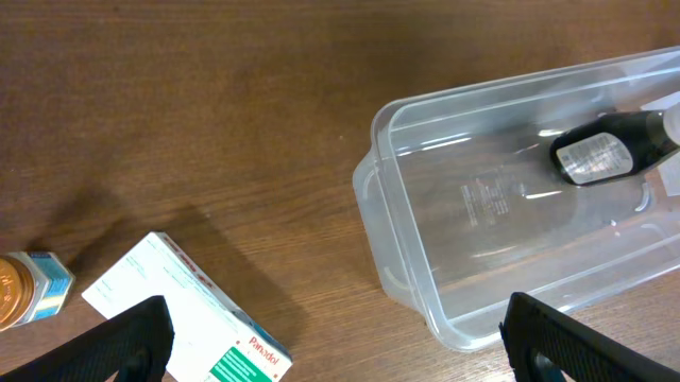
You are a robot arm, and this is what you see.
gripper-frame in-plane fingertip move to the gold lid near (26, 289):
left 16.2 cm / down 5.0 cm
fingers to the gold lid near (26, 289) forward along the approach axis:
6.5 cm
